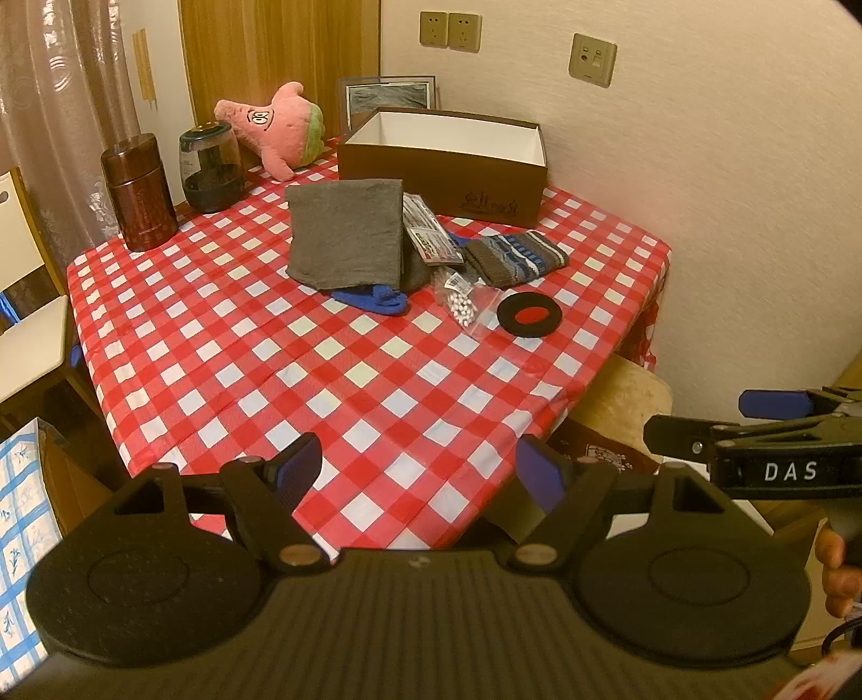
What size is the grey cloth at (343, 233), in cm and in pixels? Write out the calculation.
True size ~ 13.2 cm
Endpoints: (343, 180), (344, 288)
Apparent size = sqrt((344 - 343)**2 + (288 - 180)**2) = 108 px
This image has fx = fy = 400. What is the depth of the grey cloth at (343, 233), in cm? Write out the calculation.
Distance from the camera = focal length * true size / apparent size = 400 * 13.2 / 108 = 48.9 cm
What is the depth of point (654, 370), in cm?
81.3
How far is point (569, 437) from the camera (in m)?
0.650
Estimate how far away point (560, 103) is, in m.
0.640
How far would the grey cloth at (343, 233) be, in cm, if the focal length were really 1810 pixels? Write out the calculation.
Distance from the camera = focal length * true size / apparent size = 1810 * 13.2 / 108 = 221.2 cm
